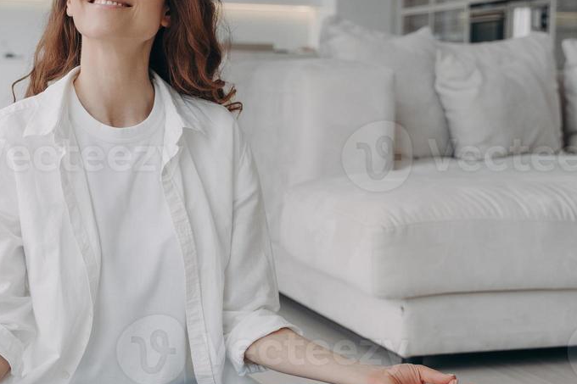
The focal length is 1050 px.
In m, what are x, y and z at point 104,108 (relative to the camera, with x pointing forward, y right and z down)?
(1.58, -0.28, -0.13)

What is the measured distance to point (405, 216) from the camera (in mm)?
2451

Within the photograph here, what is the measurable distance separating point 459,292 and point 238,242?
42.0 inches

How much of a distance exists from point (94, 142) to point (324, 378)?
48cm

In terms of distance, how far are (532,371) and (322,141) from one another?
840 millimetres

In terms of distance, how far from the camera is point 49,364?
4.66 ft

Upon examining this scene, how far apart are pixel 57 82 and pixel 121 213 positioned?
226mm

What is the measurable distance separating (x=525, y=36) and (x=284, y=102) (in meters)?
0.99

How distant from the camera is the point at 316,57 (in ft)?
11.0

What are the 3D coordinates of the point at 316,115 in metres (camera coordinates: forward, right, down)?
(2.94, 0.08, -0.21)

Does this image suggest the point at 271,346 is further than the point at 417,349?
No

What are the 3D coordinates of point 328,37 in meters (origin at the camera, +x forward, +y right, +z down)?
(3.40, 0.13, -0.50)

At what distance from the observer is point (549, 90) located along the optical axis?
346 cm

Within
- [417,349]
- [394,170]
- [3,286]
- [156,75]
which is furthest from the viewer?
[394,170]

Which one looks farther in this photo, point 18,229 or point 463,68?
point 463,68

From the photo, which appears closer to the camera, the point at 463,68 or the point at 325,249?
the point at 325,249

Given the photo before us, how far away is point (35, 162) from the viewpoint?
4.78 feet

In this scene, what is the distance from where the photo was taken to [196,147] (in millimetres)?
1604

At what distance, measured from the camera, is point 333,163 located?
116 inches

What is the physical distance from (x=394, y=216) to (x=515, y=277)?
1.15 ft

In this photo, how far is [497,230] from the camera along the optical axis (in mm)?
2519

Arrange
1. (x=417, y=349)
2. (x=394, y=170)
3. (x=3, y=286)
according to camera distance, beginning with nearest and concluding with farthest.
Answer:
(x=3, y=286)
(x=417, y=349)
(x=394, y=170)

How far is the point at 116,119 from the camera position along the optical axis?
1.58 meters
